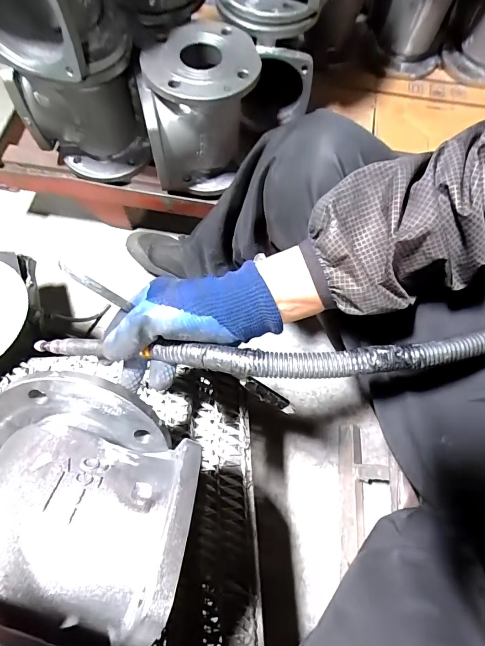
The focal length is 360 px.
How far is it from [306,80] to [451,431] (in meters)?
0.648

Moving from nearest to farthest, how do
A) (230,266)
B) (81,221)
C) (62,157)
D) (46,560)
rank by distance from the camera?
(46,560) < (230,266) < (62,157) < (81,221)

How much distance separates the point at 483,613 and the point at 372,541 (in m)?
0.093

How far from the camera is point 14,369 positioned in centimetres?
47.7

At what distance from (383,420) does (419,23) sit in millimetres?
842

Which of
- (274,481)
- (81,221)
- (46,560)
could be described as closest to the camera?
(46,560)

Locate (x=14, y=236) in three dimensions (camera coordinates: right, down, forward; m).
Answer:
(-0.513, -0.195, 0.823)

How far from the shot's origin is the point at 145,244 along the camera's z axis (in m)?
0.711

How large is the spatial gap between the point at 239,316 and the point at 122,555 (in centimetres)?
19.0

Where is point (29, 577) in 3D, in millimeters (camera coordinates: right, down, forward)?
(-135, 161, 231)

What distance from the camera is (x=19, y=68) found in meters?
0.487

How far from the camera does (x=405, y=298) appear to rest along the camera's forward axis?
281 millimetres

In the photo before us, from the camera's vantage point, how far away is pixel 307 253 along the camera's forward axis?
0.285 m

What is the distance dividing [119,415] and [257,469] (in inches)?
14.24

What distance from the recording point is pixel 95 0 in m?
0.516

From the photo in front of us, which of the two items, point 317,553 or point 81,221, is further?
point 81,221

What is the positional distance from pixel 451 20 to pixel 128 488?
1.175 metres

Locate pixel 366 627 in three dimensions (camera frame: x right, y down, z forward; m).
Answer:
(0.091, 0.223, 0.267)

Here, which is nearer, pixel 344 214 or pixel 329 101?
pixel 344 214

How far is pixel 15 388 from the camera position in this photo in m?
0.332

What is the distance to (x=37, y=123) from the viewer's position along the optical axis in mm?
609

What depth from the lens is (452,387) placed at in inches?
13.06
